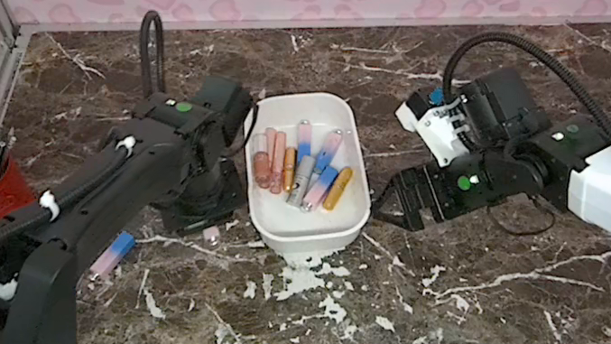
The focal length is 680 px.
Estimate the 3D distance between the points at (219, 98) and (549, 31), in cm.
74.3
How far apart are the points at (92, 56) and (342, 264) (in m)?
0.582
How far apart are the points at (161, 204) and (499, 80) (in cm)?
41.4
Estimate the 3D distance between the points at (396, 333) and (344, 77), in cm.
44.2
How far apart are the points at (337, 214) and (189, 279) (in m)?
0.231
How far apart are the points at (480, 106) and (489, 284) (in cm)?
35.5
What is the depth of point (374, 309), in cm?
89.8
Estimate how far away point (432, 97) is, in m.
0.773
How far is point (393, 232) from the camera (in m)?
0.976
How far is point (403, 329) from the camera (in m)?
0.882
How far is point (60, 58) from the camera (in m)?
1.197
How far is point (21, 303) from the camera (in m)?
0.462
